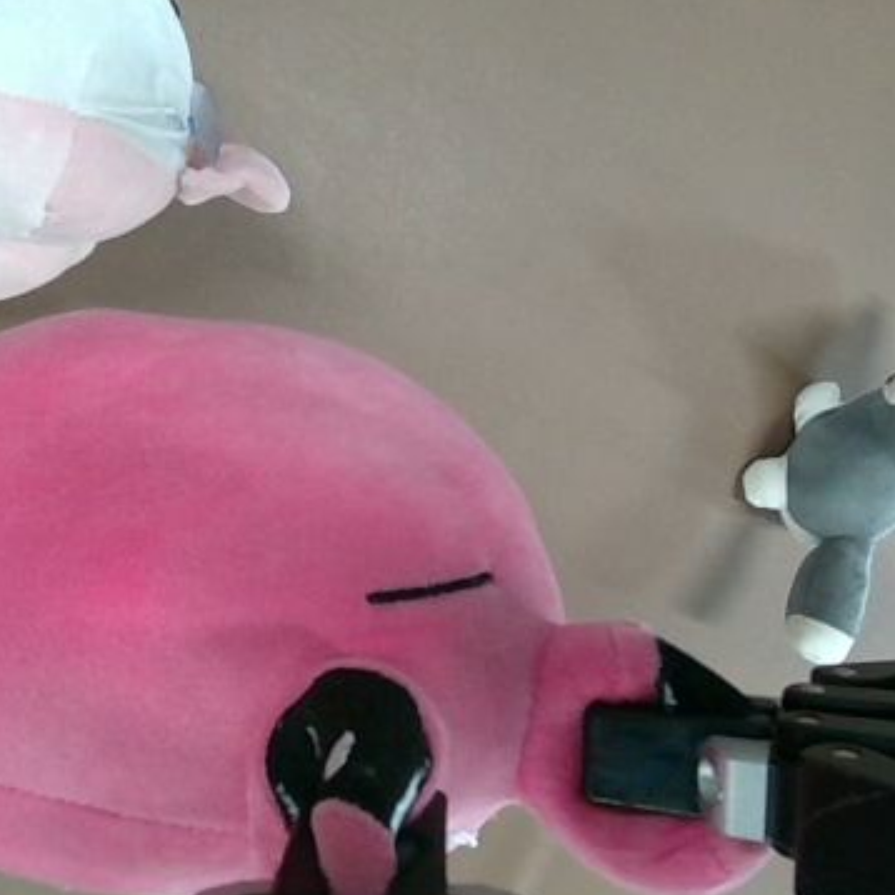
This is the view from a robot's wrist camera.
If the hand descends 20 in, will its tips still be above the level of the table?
no

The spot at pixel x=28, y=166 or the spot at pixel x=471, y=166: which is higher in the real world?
the spot at pixel x=28, y=166

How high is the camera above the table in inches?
19.4 in

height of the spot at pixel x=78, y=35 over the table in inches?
6.4 in

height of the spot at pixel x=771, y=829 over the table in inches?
15.4 in

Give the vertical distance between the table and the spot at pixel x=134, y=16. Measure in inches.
6.2 in

